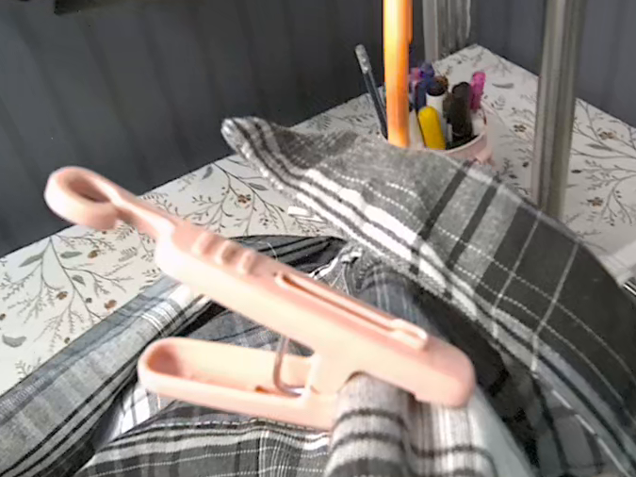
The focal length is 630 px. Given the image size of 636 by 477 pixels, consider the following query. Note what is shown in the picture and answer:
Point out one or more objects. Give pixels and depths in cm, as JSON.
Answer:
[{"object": "salmon-pink clothespin", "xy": [340, 332], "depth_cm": 10.3}, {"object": "pen cup", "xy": [437, 117], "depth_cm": 51.8}]

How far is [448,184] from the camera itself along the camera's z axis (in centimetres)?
12.3

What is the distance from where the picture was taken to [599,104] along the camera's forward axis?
725mm

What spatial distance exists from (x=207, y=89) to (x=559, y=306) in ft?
2.411

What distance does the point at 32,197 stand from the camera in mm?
754

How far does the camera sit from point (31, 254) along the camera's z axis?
701mm

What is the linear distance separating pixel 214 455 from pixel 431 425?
7.1cm

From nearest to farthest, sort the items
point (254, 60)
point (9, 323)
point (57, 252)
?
point (9, 323) → point (57, 252) → point (254, 60)

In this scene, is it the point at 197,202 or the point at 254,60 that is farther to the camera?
the point at 254,60

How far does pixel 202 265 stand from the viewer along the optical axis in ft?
0.349

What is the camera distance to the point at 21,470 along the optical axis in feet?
0.566

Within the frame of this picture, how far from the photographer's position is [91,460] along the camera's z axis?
170 millimetres

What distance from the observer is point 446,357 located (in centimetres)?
10.1

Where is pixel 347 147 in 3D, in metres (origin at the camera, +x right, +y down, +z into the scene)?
(0.007, -0.019, 0.144)

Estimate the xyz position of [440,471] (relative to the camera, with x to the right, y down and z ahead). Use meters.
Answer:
(0.019, 0.033, 0.093)

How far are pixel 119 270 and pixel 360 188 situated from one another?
56.8 cm

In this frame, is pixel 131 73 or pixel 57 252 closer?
pixel 57 252

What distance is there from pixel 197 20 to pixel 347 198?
0.672 m
